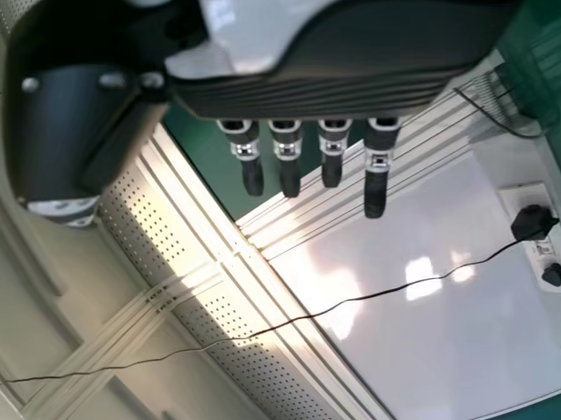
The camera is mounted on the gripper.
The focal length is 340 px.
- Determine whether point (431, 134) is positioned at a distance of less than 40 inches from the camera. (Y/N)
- Y
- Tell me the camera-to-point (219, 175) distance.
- 28.5 inches
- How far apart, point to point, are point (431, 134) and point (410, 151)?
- 1.8 inches
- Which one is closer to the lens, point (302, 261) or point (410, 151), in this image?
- point (410, 151)
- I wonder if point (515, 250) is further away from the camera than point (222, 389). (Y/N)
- N
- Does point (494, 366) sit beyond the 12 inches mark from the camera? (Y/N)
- Y
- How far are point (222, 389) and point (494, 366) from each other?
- 29.3 inches
